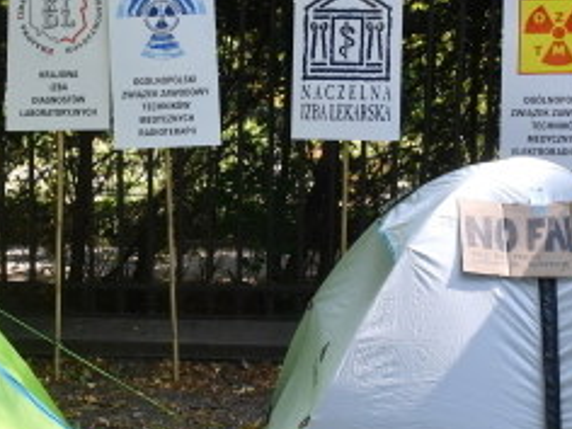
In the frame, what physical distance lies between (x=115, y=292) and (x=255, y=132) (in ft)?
4.37

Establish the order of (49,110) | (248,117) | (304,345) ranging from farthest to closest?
(248,117) > (49,110) > (304,345)

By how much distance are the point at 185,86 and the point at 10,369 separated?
2.42 m

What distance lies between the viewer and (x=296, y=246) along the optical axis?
858cm

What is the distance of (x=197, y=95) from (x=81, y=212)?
163 centimetres

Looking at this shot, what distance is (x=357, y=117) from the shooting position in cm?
761

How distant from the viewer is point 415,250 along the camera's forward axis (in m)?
4.76

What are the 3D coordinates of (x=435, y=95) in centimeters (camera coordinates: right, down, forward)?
(90, -71, 881)

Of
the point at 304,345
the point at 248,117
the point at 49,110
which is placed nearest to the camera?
the point at 304,345

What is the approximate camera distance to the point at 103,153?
888 centimetres

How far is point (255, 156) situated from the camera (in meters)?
8.78

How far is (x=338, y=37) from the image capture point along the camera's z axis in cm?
762

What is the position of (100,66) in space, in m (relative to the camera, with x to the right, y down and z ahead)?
(-0.97, -0.78, 7.50)

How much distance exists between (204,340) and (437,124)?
195 cm

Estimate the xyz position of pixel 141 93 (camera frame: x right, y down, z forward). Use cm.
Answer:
(-75, -63, 746)

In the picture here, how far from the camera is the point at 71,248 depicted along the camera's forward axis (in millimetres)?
8906

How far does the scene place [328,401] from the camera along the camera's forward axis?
4.57m

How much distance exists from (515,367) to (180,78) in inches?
133

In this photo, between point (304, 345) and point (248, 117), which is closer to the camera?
point (304, 345)

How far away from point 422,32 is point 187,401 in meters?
2.79

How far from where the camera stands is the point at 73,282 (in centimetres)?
872

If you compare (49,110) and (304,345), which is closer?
(304,345)
